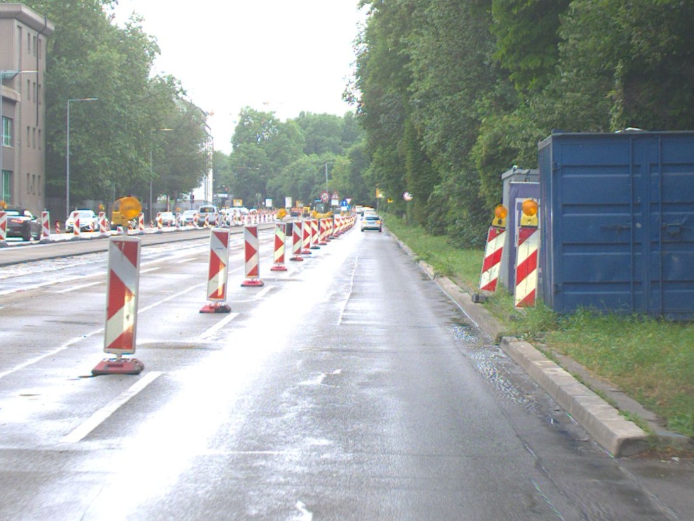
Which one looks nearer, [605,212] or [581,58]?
[605,212]

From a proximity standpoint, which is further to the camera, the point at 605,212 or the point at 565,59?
the point at 565,59

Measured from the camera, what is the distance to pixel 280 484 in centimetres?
1234

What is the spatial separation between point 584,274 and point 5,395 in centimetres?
1078

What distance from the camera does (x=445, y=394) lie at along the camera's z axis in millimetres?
18711

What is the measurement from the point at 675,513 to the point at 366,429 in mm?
4381

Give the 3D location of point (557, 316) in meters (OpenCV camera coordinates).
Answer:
(2.60, 0.69, 26.73)

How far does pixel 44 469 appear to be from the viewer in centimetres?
1290

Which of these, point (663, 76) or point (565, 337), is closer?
point (565, 337)

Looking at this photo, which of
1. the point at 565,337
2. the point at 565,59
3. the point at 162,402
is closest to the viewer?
the point at 162,402

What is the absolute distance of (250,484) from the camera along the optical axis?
1242 centimetres

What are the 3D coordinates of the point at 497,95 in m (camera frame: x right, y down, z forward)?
(4.93, -5.37, 70.63)

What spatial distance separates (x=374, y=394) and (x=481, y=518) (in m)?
7.42

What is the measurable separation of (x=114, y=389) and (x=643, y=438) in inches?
272

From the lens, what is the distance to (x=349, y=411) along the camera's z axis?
17.3m

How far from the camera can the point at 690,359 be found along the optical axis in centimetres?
2097

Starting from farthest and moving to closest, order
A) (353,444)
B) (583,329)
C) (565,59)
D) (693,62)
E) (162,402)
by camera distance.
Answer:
1. (565,59)
2. (693,62)
3. (583,329)
4. (162,402)
5. (353,444)

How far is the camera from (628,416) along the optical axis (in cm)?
1550

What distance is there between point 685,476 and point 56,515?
412 cm

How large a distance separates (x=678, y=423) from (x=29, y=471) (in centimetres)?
469

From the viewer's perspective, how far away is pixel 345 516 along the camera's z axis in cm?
1128

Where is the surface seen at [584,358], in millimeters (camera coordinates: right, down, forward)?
(2397, 985, 21706)

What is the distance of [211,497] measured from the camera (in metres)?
11.7
